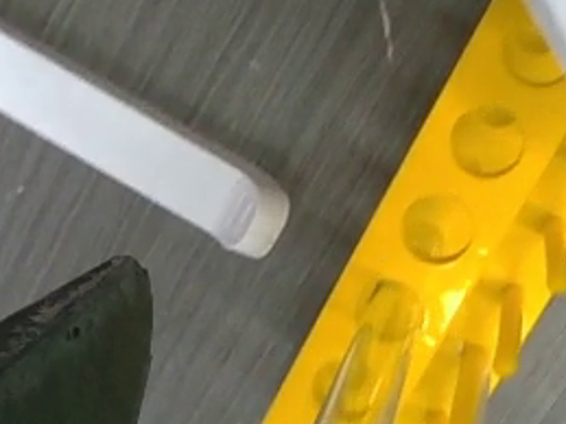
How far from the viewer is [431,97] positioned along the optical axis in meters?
0.37

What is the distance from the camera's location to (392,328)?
11.84 inches

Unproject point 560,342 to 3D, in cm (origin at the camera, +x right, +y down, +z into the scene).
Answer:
(11.5, 5.3, 38.0)

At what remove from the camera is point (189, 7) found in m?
0.39

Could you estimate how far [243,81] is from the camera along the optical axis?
1.269 ft

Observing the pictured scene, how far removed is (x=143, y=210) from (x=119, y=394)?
0.28 metres

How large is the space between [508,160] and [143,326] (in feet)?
0.52

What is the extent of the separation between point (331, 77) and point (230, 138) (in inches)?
1.97

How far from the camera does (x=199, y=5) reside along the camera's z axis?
0.38 m

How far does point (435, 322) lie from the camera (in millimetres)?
296

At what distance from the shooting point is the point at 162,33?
1.281 ft

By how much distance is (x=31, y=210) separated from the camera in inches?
16.83

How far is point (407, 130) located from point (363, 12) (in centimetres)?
5.0

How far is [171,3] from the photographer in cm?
38.6

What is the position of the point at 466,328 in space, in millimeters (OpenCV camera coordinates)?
(60, 37, 301)

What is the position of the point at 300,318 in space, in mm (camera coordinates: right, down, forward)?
(9, 45, 407)
